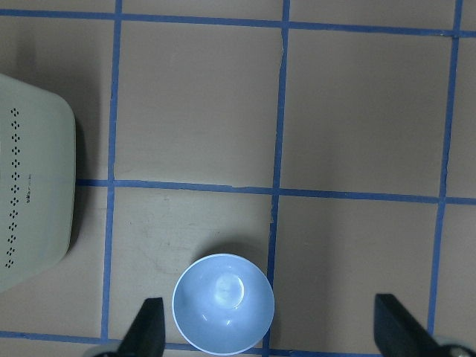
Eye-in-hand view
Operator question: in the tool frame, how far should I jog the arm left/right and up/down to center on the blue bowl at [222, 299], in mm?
Move the gripper 42 mm left and 157 mm down.
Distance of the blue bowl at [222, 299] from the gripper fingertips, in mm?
370 mm away.
